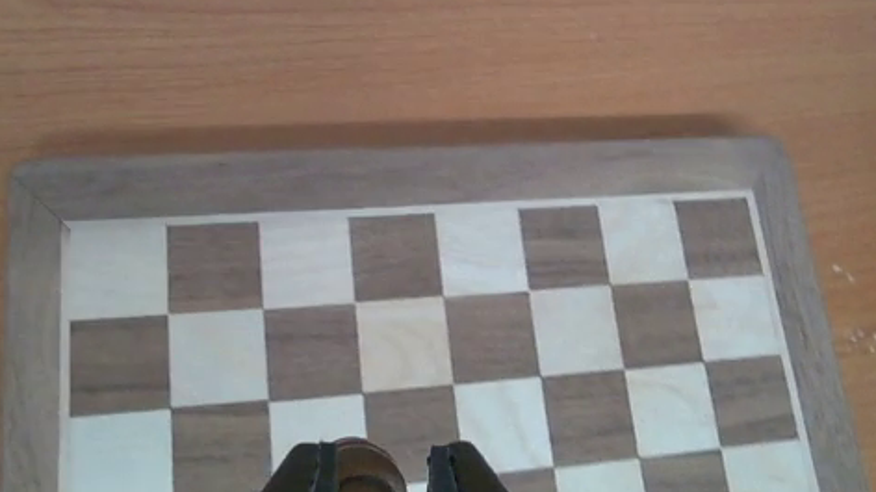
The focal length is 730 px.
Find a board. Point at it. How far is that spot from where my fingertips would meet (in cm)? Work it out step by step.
Where the fingertips would meet: at (386, 488), depth ~ 9.5 cm
Board: at (594, 312), depth ~ 25.6 cm
Ahead = object depth - fingertip depth = 25.6 - 9.5 = 16.1 cm
Right of the fingertips ~ 7.6 cm
Down from the fingertips ~ -0.3 cm
Distance = sqrt(ahead**2 + right**2 + down**2) = sqrt(16.1**2 + 7.6**2 + (-0.3)**2) = 17.8 cm
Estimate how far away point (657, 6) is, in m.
0.321
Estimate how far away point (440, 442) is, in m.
0.237
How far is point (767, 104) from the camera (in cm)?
31.7
